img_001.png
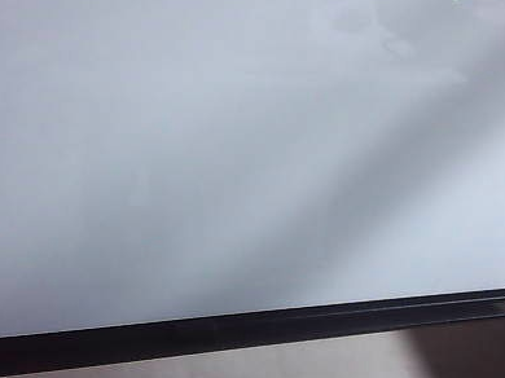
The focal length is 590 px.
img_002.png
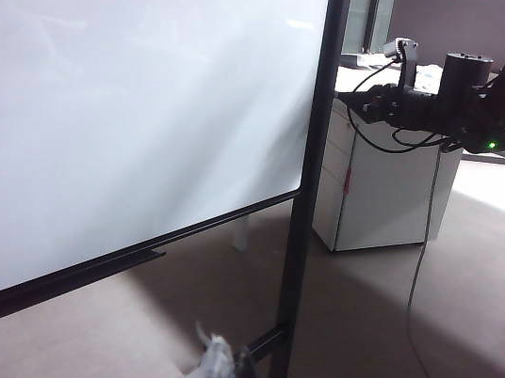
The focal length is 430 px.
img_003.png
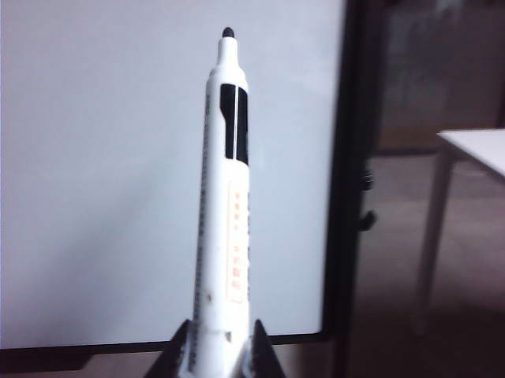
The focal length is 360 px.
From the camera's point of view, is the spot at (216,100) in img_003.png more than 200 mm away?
No
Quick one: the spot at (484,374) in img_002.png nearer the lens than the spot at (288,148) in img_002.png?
No
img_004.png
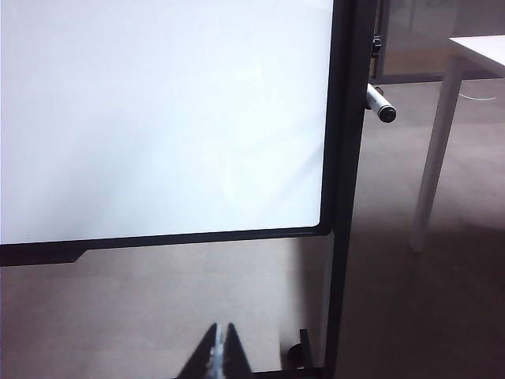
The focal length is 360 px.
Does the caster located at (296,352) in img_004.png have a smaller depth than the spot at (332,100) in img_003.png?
No
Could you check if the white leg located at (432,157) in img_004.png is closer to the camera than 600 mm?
No
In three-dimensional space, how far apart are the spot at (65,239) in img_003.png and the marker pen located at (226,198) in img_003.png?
394 mm
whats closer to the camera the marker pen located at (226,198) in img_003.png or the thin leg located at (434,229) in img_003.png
The marker pen
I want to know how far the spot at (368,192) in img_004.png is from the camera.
1825 mm
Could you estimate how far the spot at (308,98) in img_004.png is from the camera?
386 mm
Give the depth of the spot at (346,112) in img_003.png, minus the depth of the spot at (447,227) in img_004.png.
-1198 mm
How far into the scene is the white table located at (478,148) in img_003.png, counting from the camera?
931 mm
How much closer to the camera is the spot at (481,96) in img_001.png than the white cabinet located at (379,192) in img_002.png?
1233 mm
